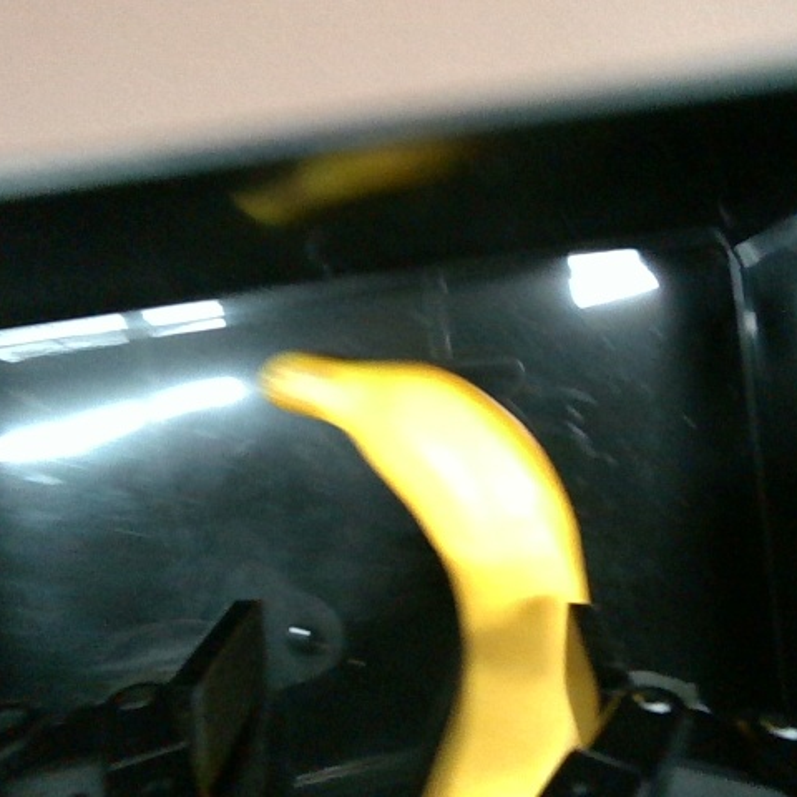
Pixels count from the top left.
Estimate the camera's range to the banana at pixel column 482, row 515. In meters, please. Answer: 0.160
Which way and how far, horizontally and vertically, to line the fingers up with the banana at pixel column 482, row 515? In meters, please. Answer: 0.017 right and 0.035 up
